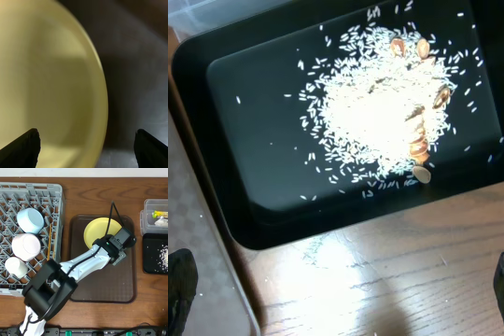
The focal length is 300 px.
In a straight line, how far is the rice @ column 373, row 122 from the fingertips? Round it.
=> About 20 cm.
